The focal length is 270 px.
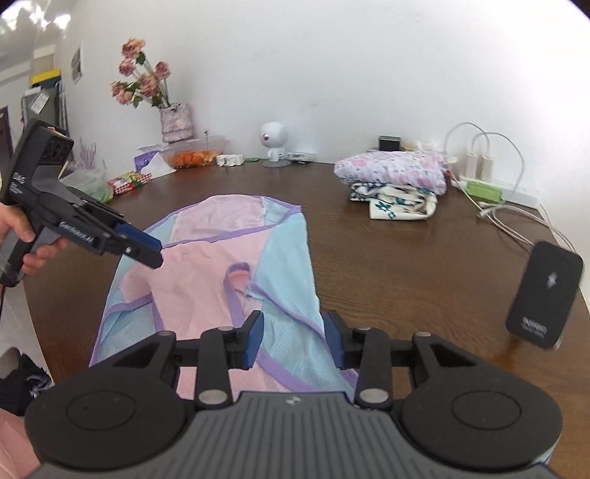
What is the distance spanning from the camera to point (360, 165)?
1.487ft

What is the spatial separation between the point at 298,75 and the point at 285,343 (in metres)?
0.766

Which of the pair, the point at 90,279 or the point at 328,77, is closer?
the point at 90,279

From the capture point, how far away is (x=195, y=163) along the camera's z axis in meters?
0.896

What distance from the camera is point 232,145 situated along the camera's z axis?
3.158 ft

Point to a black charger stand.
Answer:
[542,295]

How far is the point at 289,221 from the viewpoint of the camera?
429mm

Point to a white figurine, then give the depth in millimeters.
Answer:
(273, 139), 742 millimeters

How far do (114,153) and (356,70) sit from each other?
1.825m

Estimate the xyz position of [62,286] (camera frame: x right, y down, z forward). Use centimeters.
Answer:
(-37.4, 5.9, 32.2)

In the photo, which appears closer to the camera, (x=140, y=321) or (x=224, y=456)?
(x=224, y=456)

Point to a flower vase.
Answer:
(177, 122)

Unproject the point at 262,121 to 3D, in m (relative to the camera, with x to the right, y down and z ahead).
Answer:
(-0.109, -0.432, 0.848)

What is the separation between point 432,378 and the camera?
0.057m

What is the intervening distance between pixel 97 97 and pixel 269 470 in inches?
95.91

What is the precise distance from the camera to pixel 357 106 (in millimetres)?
666

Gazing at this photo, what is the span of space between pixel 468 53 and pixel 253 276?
2.261 feet

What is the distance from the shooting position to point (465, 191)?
531 mm

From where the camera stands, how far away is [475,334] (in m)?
0.212

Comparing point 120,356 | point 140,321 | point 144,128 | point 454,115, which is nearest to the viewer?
point 120,356
